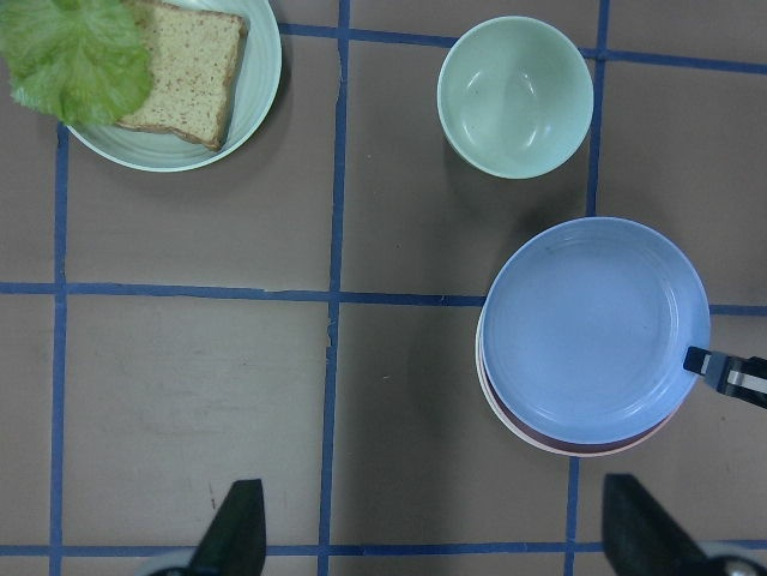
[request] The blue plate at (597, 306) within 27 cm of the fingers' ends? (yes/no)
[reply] no
